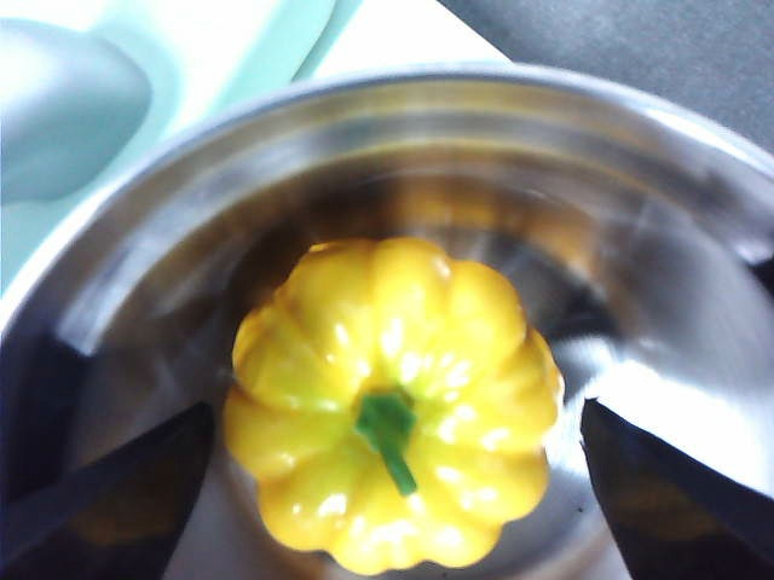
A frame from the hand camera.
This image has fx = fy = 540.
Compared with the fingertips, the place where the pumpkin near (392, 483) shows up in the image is lower.
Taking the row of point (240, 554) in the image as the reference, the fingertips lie above it.
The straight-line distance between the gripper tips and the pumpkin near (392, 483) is 1.4 cm.
